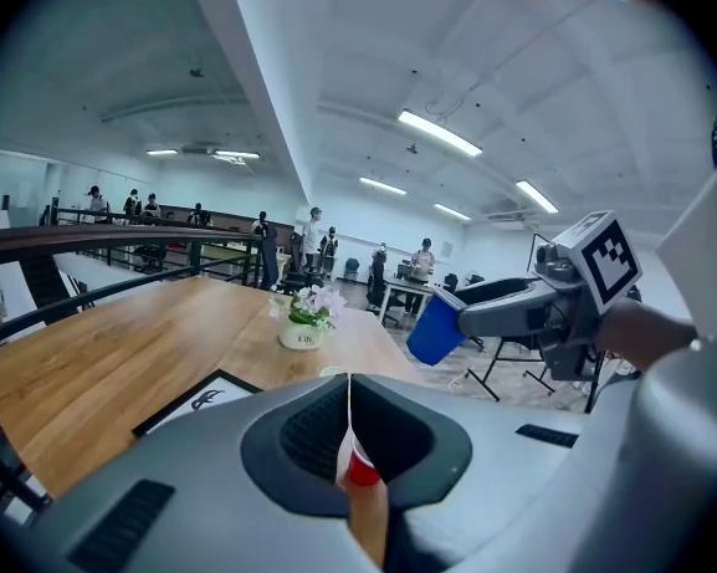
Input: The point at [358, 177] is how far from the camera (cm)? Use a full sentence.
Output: From the viewpoint of this photo, the point at [358, 177] is 503.5 centimetres away.
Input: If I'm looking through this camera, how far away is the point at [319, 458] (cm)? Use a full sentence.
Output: The estimated depth of the point at [319, 458] from the camera is 7.1 centimetres.
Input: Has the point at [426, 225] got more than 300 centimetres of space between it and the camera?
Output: yep
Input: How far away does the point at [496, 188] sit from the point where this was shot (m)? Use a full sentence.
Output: The z-distance from the camera to the point at [496, 188] is 3.647 metres.
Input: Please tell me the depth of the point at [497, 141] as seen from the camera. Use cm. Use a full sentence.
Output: The point at [497, 141] is at a depth of 241.1 centimetres.
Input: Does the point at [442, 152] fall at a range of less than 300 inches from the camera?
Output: yep
